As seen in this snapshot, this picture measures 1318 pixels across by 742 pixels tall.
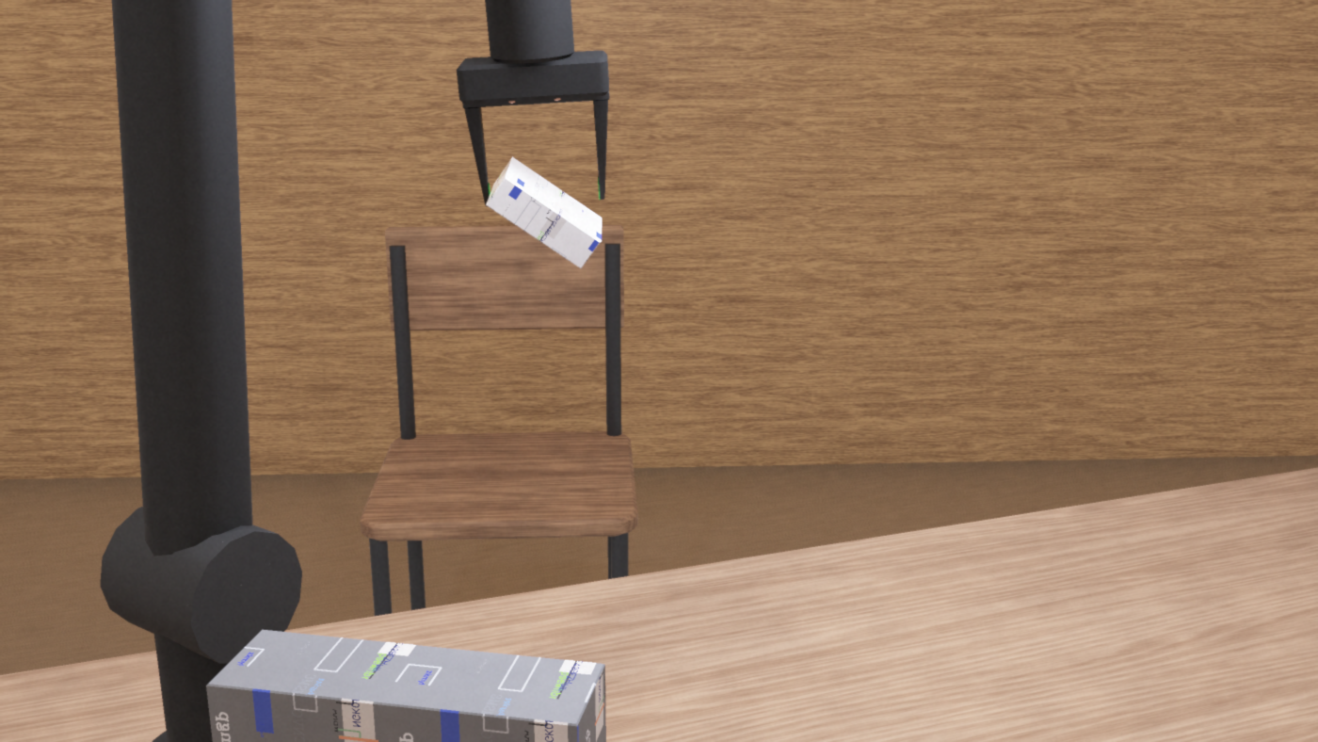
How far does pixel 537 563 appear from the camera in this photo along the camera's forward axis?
9.623ft

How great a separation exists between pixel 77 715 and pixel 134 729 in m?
0.051

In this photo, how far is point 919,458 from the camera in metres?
3.540

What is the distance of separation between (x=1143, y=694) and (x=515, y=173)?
616 millimetres

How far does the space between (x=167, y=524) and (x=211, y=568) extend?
0.129 feet

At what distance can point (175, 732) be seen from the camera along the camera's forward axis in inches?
31.49

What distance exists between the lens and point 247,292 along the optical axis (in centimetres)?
330.4

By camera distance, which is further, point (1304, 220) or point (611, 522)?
point (1304, 220)

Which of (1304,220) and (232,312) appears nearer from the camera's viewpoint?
(232,312)

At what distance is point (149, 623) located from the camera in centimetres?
77.5

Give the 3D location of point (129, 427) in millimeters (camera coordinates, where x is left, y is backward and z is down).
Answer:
(1389, -3392, 149)

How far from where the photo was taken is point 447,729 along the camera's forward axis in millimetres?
632

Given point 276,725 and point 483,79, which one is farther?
point 483,79

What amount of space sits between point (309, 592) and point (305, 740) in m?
2.238

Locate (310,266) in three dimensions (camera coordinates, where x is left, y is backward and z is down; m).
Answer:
(0.888, -3.293, -0.267)

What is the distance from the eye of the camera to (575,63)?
95.0 centimetres

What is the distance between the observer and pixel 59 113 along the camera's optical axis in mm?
3149
